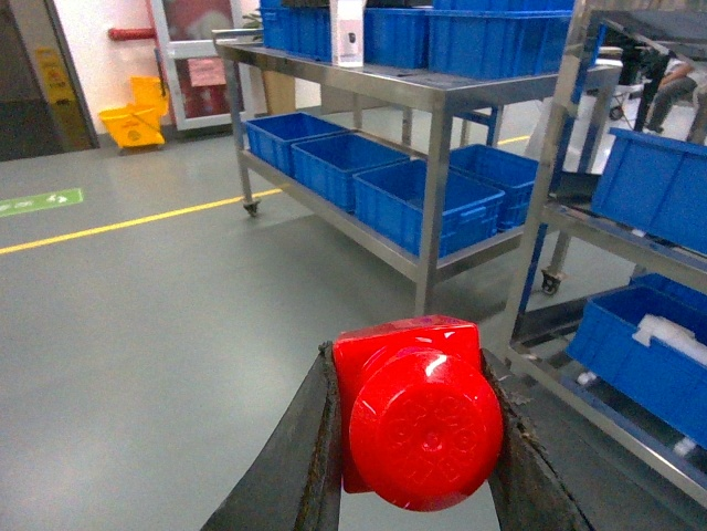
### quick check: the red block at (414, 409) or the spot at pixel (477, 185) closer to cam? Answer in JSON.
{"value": "red block at (414, 409)"}

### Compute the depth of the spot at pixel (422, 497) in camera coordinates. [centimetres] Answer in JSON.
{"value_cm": 7.6}

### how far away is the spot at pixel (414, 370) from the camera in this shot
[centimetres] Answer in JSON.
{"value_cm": 7.8}

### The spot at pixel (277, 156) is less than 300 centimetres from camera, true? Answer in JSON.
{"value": true}

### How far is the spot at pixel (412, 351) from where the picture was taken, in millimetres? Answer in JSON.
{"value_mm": 89}

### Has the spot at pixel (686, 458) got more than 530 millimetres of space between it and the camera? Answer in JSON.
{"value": true}

